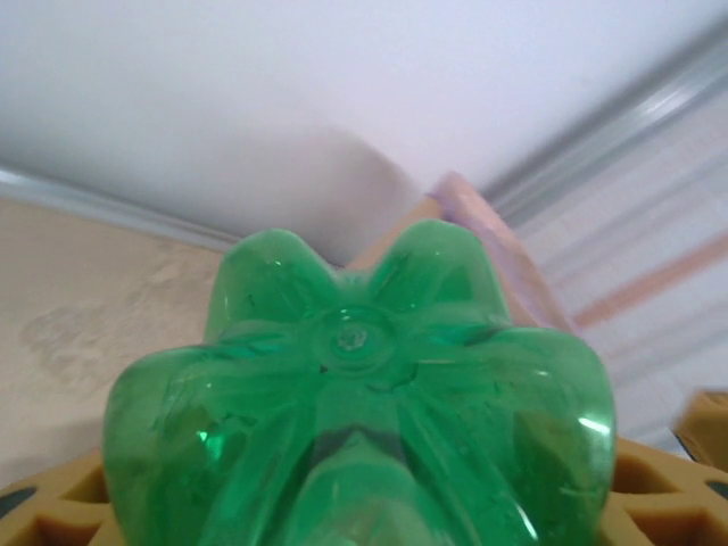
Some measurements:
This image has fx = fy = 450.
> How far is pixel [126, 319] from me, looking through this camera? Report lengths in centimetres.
44.3 centimetres
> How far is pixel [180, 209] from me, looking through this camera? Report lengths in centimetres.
65.8 centimetres
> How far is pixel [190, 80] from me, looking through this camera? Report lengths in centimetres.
49.6 centimetres
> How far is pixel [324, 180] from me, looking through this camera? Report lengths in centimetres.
71.8 centimetres
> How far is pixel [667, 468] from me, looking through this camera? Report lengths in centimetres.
6.5 centimetres
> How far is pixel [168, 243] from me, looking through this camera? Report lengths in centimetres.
54.6 centimetres
